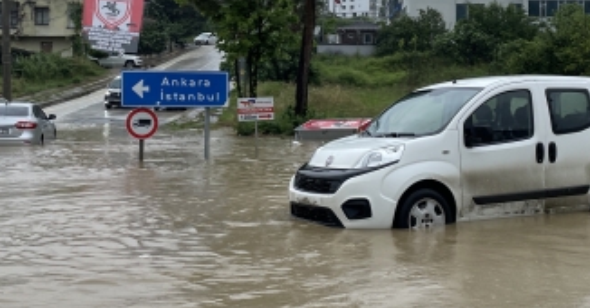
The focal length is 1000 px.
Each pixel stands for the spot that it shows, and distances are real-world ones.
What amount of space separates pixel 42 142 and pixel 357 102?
15.6 meters

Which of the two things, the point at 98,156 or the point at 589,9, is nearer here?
the point at 98,156

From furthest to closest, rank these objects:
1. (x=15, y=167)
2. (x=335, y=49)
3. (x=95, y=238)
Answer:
(x=335, y=49) > (x=15, y=167) > (x=95, y=238)

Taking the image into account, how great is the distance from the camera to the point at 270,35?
33.9 metres

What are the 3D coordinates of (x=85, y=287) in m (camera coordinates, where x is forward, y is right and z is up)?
(8.08, -1.66, -1.06)

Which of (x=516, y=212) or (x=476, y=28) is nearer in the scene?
(x=516, y=212)

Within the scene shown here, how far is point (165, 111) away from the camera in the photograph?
44.0 metres

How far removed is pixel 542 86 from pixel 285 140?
1877 centimetres

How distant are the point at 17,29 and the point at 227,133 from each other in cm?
4963

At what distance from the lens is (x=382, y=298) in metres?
7.38

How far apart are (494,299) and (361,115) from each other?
1089 inches

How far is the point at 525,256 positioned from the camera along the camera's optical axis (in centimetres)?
893

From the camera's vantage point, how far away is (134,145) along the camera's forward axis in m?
25.6

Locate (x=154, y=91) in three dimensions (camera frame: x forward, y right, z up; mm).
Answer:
(18708, -2615, 1171)

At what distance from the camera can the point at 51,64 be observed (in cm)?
5924

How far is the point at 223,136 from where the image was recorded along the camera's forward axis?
3068 cm

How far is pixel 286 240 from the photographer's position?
10152mm

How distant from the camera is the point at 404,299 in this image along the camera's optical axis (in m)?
7.29

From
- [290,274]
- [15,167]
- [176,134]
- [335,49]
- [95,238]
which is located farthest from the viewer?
[335,49]

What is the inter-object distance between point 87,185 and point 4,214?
3180 mm

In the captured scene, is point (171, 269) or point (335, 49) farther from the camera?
point (335, 49)

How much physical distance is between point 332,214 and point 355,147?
730 mm

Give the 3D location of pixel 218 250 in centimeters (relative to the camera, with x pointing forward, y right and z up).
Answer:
(970, -74, -93)
